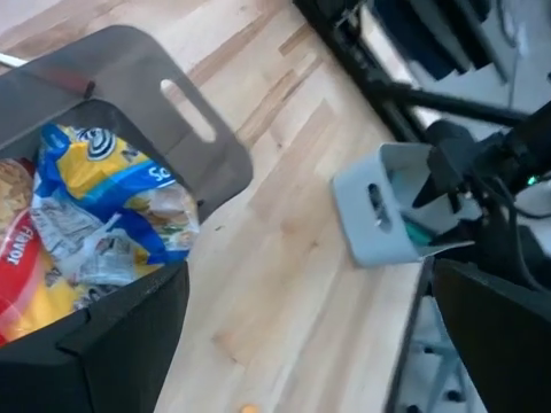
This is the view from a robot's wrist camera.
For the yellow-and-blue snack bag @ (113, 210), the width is 8.2 centimetres.
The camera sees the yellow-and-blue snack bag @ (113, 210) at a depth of 19.1 centimetres.
